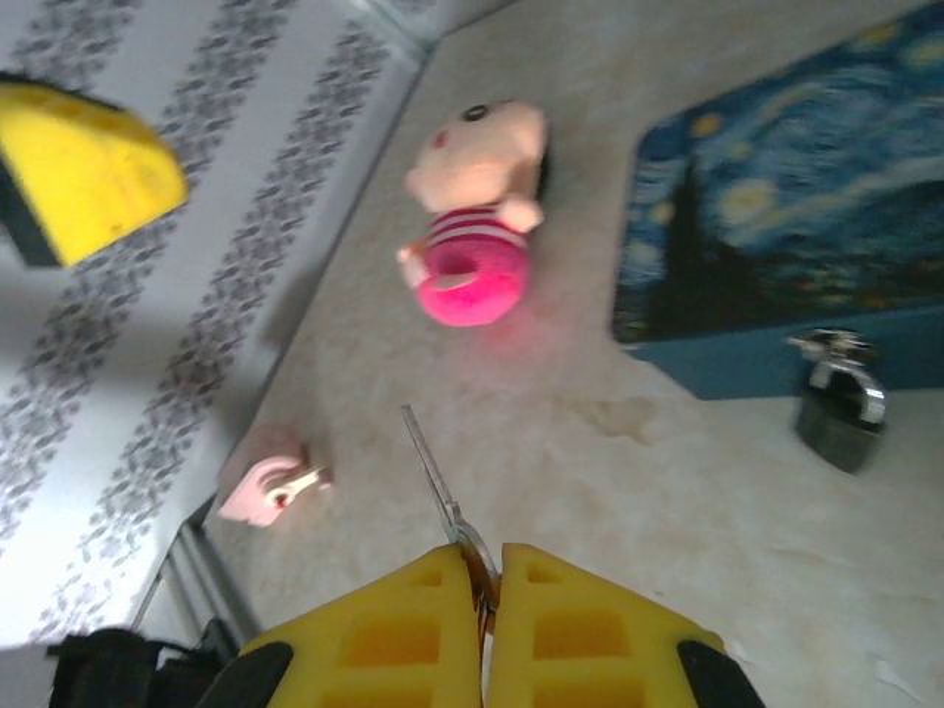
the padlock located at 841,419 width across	0.03m.
